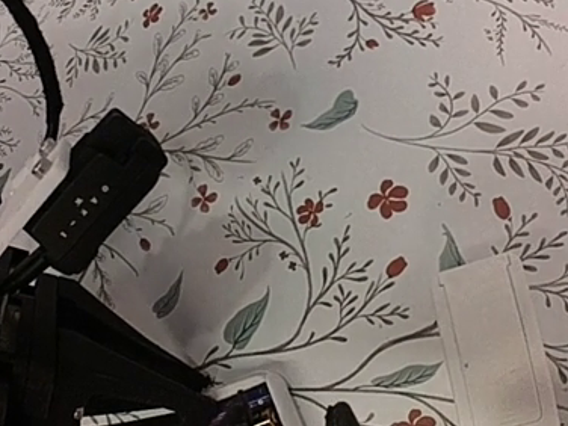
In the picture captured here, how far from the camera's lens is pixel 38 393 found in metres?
0.14

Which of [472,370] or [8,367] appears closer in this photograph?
[8,367]

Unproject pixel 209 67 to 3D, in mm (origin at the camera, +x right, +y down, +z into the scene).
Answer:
(-41, -80, 274)

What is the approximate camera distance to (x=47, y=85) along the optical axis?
171 mm

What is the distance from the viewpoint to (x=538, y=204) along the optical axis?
188 mm

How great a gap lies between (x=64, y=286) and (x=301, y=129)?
128mm

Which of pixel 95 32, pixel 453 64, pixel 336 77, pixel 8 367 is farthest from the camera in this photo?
pixel 95 32

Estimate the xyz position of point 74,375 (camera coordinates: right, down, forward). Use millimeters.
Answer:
(-72, 58, 164)

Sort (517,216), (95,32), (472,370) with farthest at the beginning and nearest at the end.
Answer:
1. (95,32)
2. (517,216)
3. (472,370)

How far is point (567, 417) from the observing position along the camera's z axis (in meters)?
0.17

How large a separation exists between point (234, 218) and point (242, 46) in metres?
0.10

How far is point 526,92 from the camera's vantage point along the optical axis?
199 mm

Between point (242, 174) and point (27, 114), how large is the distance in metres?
0.20

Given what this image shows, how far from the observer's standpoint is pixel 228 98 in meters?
0.26

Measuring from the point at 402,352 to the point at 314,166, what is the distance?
9.1cm

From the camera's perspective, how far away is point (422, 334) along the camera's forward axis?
0.20m

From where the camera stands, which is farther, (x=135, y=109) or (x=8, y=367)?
(x=135, y=109)

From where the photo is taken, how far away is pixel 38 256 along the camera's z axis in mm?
166

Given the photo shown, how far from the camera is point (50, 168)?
145 mm

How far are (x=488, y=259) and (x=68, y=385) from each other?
0.15 metres

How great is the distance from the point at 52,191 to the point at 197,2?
19.0cm

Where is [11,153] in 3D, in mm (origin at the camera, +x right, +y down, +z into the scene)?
(-198, -40, 337)
